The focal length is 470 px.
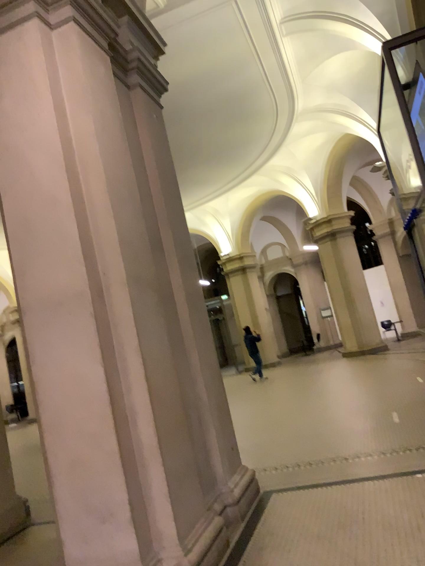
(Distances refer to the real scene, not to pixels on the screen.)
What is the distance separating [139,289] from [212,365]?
144cm

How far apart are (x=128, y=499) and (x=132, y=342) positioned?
0.98 metres

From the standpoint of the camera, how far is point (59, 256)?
3125 millimetres

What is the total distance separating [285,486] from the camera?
14.4ft

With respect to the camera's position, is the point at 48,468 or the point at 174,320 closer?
the point at 48,468

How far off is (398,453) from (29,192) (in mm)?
4146

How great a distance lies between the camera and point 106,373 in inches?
118

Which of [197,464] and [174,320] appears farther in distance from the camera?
[174,320]

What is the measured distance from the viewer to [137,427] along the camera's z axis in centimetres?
300

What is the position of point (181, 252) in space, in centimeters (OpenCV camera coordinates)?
(-28, -23, 438)

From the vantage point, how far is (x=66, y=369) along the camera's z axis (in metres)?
3.05

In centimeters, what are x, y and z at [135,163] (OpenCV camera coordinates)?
(-62, -92, 385)

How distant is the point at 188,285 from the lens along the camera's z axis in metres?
4.30

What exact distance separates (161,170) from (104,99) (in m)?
1.00

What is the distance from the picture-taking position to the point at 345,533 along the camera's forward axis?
3.25m

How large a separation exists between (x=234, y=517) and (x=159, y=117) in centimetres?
370

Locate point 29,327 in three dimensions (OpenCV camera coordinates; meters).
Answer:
(-1.22, 0.34, 3.16)

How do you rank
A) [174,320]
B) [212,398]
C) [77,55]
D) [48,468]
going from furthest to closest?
[212,398]
[174,320]
[77,55]
[48,468]

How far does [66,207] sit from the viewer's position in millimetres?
3139

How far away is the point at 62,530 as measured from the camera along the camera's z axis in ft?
9.75

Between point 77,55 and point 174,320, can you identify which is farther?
point 174,320

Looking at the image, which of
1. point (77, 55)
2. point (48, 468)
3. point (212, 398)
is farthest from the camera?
point (212, 398)

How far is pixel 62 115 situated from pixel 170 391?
6.78ft
